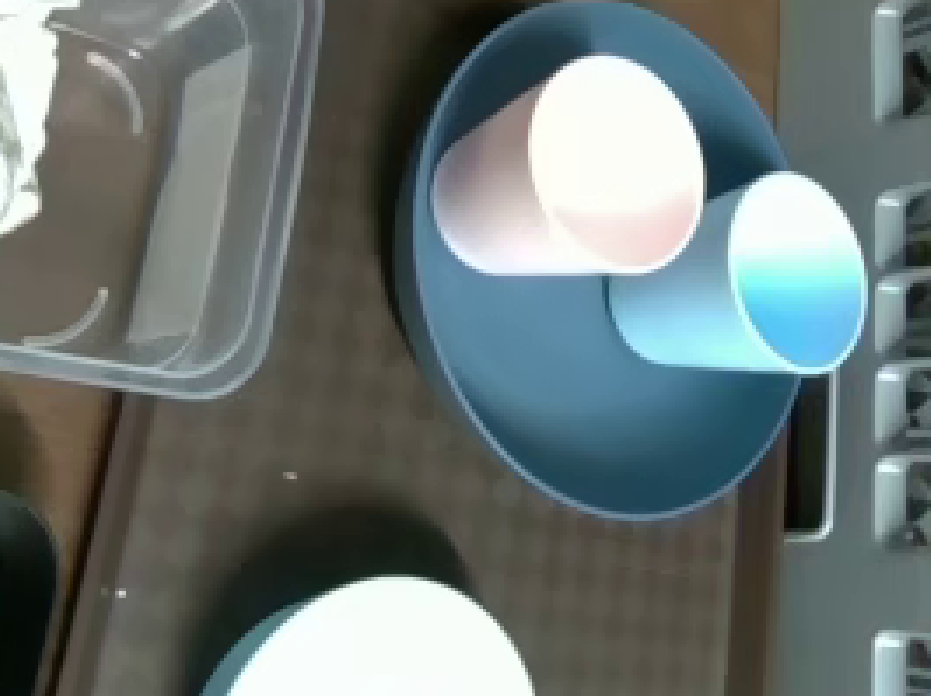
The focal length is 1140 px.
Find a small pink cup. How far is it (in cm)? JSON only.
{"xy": [572, 183], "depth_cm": 38.4}
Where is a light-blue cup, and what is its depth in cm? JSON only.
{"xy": [701, 320], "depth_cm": 43.0}
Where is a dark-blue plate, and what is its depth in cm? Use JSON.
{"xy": [631, 435], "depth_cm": 47.0}
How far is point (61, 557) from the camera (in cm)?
35.1
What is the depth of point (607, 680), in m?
0.45
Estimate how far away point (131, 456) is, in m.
0.37
